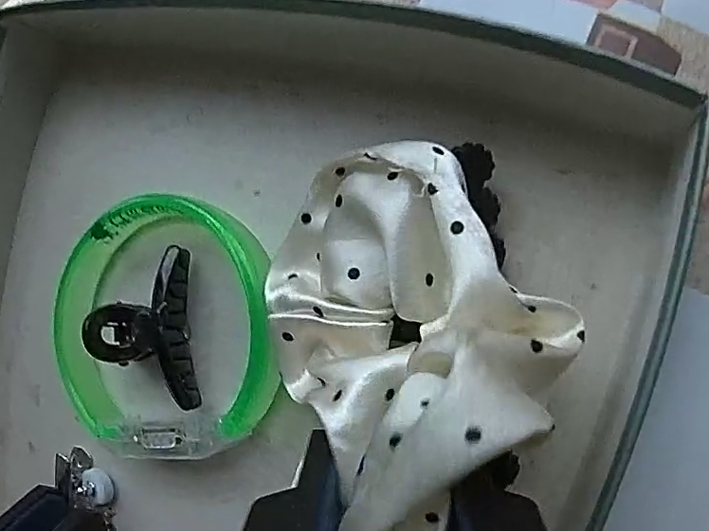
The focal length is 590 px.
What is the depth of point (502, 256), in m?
0.14
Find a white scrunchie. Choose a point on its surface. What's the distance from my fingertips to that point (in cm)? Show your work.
Where the fingertips would meet: at (394, 464), depth: about 12.9 cm
White scrunchie: at (386, 240), depth: about 11.7 cm
Ahead = object depth - fingertip depth = 11.7 - 12.9 = -1.2 cm
Right of the fingertips: about -0.2 cm
Down from the fingertips: about -4.9 cm
Total distance = sqrt(ahead^2 + right^2 + down^2) = sqrt((-1.2)^2 + (-0.2)^2 + (-4.9)^2) = 5.0 cm
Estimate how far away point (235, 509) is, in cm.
15.7
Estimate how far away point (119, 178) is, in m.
0.17
